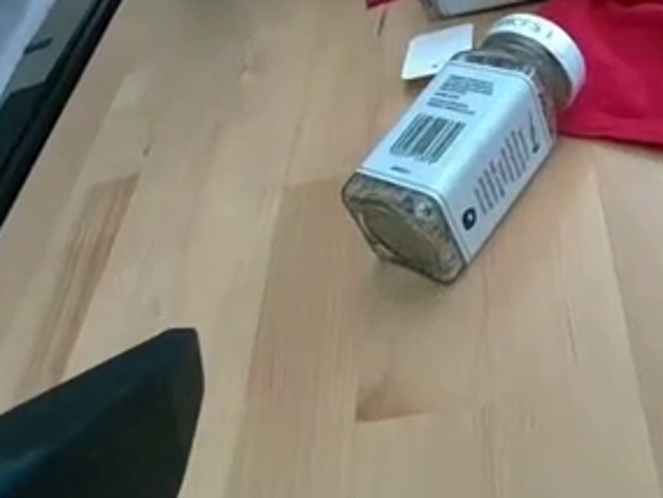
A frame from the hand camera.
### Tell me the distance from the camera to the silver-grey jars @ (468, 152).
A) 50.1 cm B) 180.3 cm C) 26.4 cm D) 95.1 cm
C

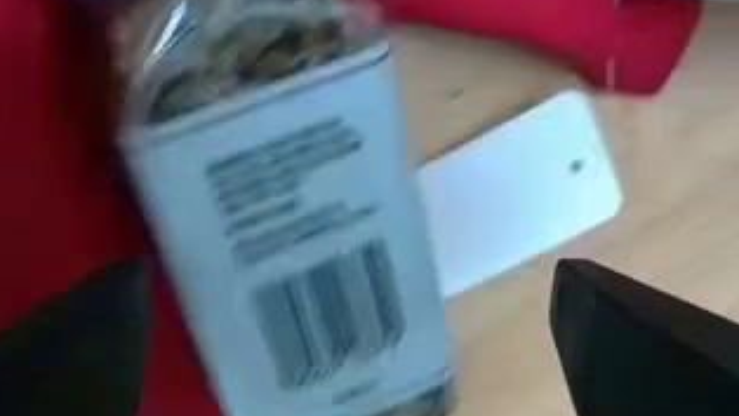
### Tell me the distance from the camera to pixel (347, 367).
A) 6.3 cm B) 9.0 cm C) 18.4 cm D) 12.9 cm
D

